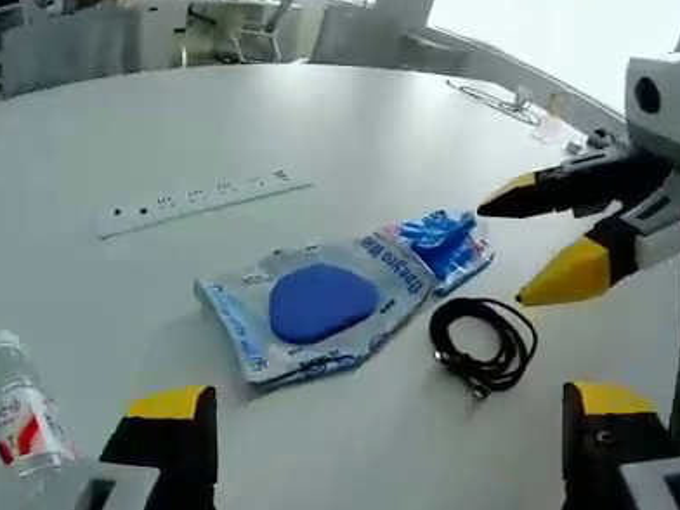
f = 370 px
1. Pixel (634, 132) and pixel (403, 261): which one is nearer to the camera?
Pixel (634, 132) is closer to the camera.
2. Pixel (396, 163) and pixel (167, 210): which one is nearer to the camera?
Pixel (167, 210) is closer to the camera.
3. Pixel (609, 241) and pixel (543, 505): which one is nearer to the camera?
Pixel (609, 241) is closer to the camera.
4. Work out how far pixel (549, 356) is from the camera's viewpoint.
The camera is 343 mm from pixel (549, 356).
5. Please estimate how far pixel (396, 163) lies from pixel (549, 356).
About 403 mm.
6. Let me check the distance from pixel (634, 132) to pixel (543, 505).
Somewhere around 296 mm.
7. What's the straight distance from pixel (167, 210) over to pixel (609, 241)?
About 423 mm.
